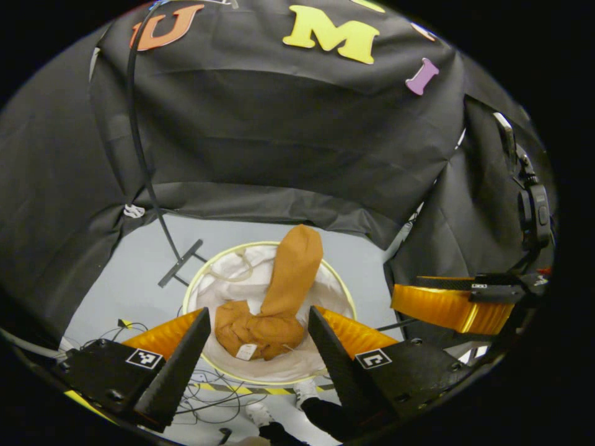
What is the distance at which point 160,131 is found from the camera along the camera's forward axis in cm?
54.2

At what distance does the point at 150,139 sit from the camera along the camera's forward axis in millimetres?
554

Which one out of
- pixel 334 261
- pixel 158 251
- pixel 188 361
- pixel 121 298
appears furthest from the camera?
pixel 334 261

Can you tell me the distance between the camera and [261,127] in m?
0.631

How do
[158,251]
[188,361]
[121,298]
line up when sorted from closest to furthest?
[188,361]
[121,298]
[158,251]

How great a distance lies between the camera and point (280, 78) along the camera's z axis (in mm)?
484

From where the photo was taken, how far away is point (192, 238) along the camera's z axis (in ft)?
2.796

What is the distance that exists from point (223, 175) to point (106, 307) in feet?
2.901

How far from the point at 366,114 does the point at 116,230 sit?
1.286 meters

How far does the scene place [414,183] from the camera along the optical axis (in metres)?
0.831

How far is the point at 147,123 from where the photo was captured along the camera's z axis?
1.630 feet

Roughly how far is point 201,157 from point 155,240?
1.690ft

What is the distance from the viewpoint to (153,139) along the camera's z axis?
55.8cm

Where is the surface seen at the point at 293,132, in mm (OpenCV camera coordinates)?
(-2, -378, 666)

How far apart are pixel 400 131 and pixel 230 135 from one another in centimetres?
67.3

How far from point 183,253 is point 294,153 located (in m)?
0.704

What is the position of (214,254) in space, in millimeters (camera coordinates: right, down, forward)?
(-378, 166, 844)

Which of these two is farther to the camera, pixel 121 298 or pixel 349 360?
pixel 121 298

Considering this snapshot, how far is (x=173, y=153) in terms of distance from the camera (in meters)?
0.634

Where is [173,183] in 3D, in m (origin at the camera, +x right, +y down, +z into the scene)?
(-0.553, -0.210, 0.756)

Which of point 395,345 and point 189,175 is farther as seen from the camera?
point 189,175

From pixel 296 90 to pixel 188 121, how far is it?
40.1 centimetres
